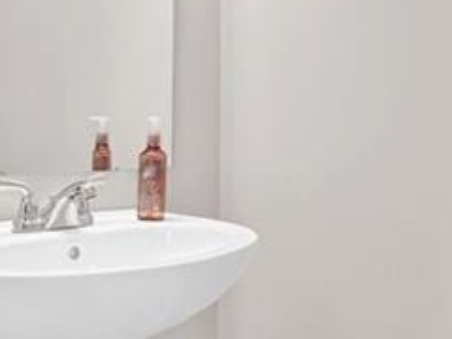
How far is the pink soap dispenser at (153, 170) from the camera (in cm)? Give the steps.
Opposite edges: (153, 118), (150, 222)
True size ~ 21.2 cm
Size in the image = sqrt((153 - 150)**2 + (222 - 118)**2) = 104 px
Focal length ~ 750 px
Distance from the camera = focal length * true size / size in the image = 750 * 21.2 / 104 = 152.9 cm
